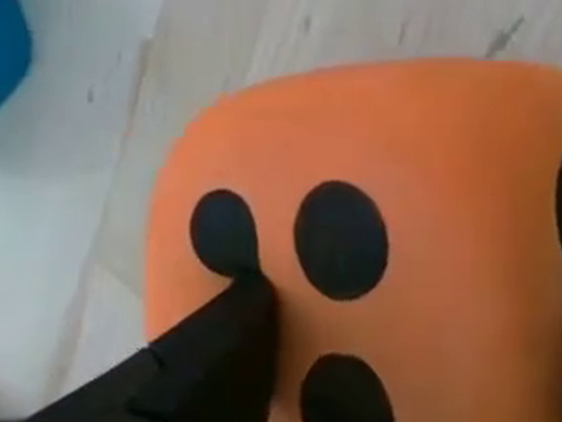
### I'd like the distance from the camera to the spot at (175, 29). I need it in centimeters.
21.0cm or so.

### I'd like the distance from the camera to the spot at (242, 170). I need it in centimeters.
9.3cm or so.

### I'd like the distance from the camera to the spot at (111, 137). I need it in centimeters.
23.5cm or so.

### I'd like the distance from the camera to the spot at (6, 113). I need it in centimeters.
27.2cm or so.

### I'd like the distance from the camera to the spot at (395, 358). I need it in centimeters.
7.9cm or so.

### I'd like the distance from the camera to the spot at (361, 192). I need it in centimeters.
8.1cm or so.

